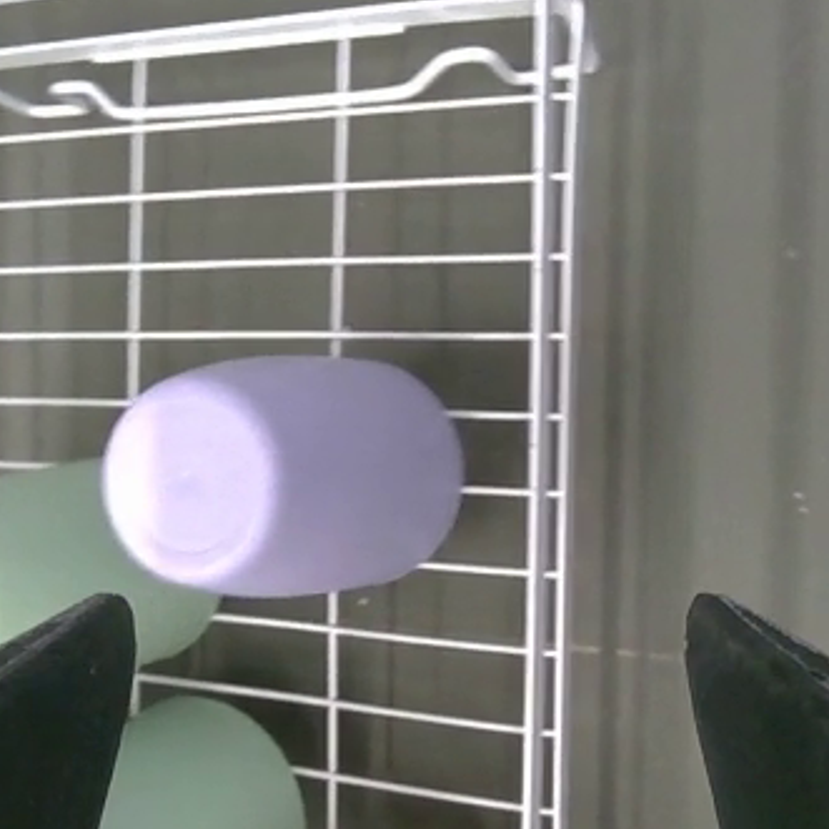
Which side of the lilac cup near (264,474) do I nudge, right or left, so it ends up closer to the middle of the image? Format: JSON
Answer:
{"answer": "left"}
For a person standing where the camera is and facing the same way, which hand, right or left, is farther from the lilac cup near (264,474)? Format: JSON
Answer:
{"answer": "right"}
